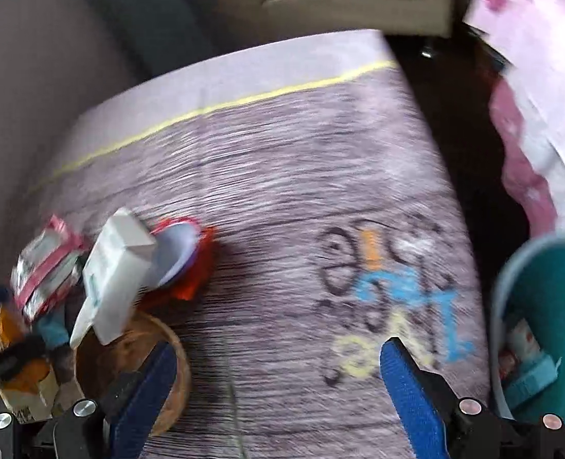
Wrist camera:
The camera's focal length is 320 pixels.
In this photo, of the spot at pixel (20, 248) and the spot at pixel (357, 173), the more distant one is the spot at pixel (20, 248).
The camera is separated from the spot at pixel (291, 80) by 13.5 in.
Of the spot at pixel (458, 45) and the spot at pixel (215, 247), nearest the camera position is the spot at pixel (215, 247).
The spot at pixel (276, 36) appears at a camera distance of 38.0 in.
